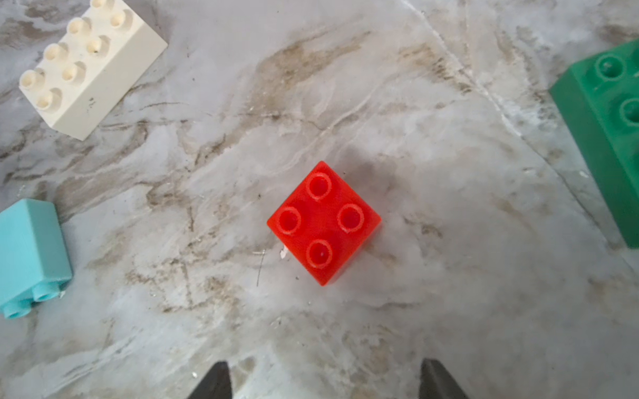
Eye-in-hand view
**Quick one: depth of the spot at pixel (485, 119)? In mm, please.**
144 millimetres

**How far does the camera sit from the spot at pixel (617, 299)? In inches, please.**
4.9 inches

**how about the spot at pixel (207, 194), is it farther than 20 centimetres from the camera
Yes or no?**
No

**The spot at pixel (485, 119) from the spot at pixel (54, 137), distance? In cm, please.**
21.4 centimetres

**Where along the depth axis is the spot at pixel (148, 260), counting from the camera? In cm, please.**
16.6 centimetres

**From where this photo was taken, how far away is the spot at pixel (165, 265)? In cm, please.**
16.4 centimetres

